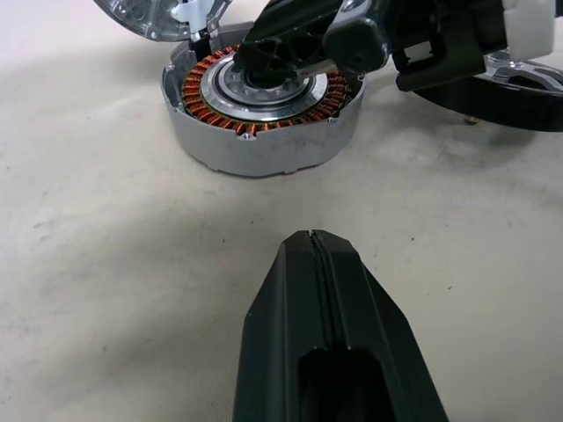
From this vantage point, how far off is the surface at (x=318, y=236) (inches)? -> 3.7 inches
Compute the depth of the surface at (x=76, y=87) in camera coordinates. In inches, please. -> 7.7 inches
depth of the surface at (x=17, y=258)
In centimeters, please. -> 13.1 centimeters
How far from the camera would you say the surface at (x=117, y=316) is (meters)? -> 0.117 meters
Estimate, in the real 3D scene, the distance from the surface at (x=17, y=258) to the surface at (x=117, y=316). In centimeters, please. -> 5.0 centimeters
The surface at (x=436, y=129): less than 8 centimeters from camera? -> no
